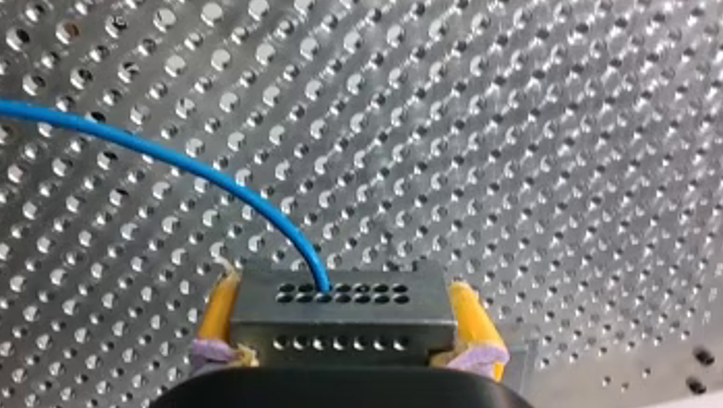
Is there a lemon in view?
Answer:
No
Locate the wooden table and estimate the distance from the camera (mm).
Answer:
No wooden table in this image
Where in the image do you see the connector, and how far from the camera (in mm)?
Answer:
<340, 319>, 108 millimeters
